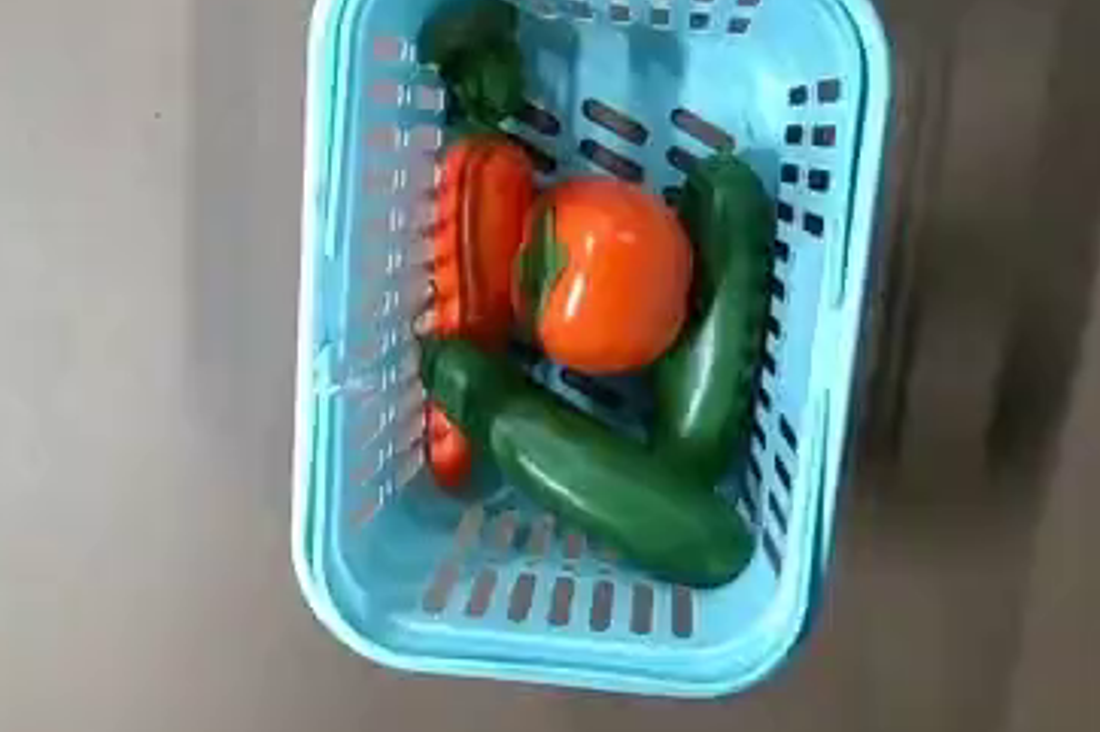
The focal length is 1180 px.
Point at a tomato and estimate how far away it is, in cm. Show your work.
Location: (606, 271)
Opposite edges: (603, 180), (603, 372)
Span in the image = 372 - 180 = 192 px
Actual span ≈ 8.0 cm
Distance from the camera = focal length × actual span / span in the image = 1180 × 8.0 / 192 = 49.2 cm
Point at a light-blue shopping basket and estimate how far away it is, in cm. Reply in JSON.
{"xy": [354, 390], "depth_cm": 45.0}
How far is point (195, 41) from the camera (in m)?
0.544
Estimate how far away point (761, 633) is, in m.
0.442
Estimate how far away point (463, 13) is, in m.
0.482
